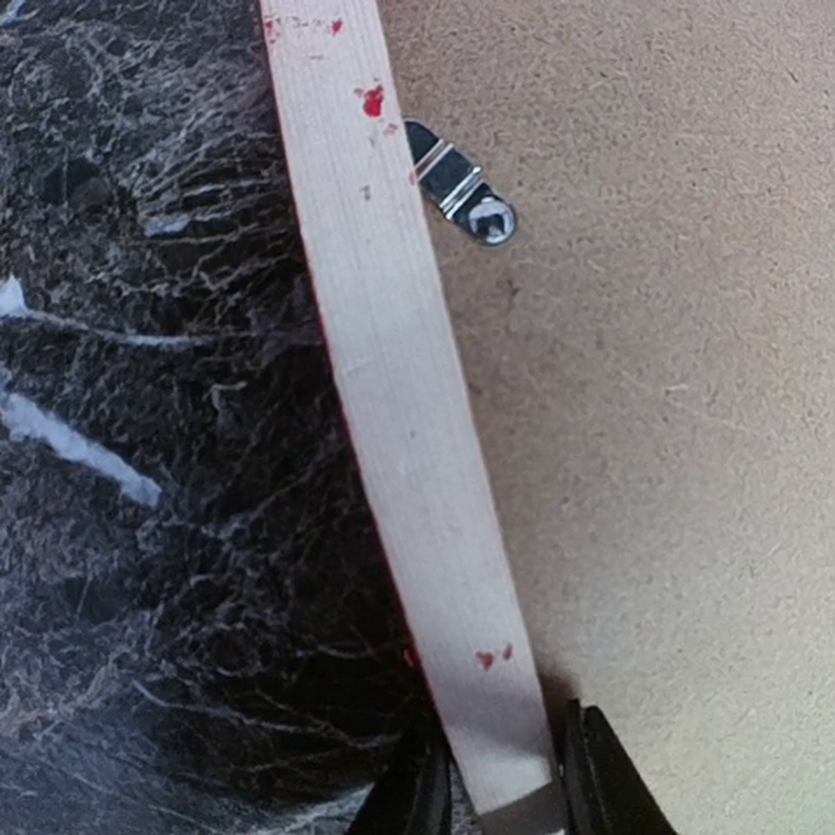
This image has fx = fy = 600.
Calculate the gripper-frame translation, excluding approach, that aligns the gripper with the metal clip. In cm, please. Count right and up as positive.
(-0.9, 8.5)

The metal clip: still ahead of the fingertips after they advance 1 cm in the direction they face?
yep

